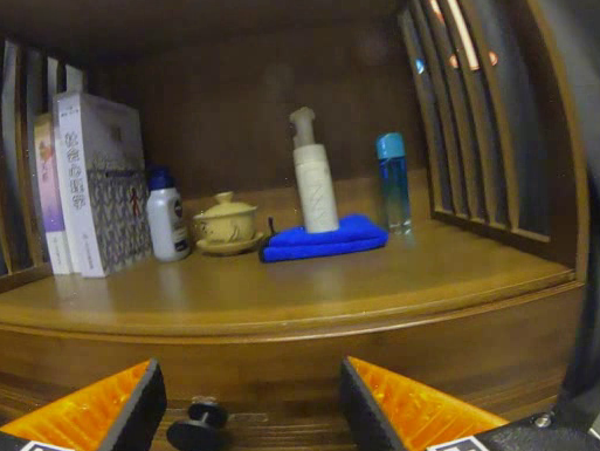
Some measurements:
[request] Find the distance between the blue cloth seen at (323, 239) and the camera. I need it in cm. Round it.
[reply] 41 cm
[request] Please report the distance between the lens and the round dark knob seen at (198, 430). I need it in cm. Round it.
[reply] 20 cm
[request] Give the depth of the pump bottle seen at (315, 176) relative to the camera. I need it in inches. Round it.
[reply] 19 in
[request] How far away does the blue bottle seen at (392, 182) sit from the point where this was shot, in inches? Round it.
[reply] 19 in
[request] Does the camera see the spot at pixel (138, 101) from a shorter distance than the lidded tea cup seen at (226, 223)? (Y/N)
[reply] N
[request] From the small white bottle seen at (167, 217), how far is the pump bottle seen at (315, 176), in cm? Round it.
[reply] 20 cm
